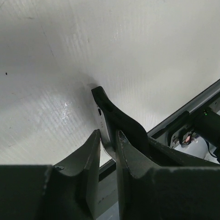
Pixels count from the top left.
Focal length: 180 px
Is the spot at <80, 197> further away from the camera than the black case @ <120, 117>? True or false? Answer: false
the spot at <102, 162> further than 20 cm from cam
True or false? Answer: true
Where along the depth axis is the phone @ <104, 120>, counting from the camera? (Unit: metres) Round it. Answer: approximately 0.16 m
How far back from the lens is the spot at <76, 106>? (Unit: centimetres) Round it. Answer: approximately 19 cm
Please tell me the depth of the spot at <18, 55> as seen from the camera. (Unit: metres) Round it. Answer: approximately 0.13 m
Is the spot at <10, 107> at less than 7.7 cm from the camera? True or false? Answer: false
